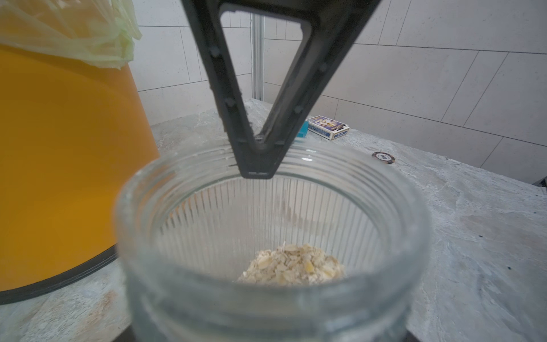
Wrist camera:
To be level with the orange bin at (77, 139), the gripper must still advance 0.09 m.
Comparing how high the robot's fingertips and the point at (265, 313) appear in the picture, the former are higher.
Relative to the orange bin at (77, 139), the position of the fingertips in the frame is lower.
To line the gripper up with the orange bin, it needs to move 0.15 m left.
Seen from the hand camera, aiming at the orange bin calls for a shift up.
